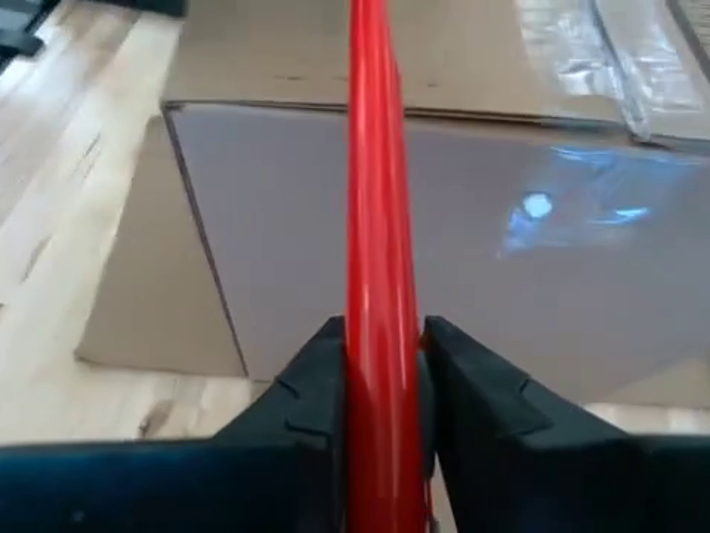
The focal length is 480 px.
<question>Is pixel (657, 282) farther from the camera than pixel (132, 324), or is it the other way around?</question>
<answer>Pixel (132, 324).</answer>
<question>I want to know how far pixel (533, 427) is from the camera.</question>
<answer>~2.5 inches.</answer>
<question>pixel (117, 401) further than 20 inches from cam</question>
<answer>Nope.</answer>
<question>Order pixel (14, 265) and pixel (395, 354) by distance to the camera: which is closest?</question>
<answer>Pixel (395, 354).</answer>
<question>i need the depth for pixel (340, 171)</question>
<answer>~6.0 inches.</answer>
<question>Any idea how far pixel (117, 401) is from pixel (132, 324)?</question>
<answer>~2.4 inches.</answer>
<question>How long would a straight line from pixel (395, 354) to pixel (533, 427) be?</question>
<answer>~1.0 inches.</answer>
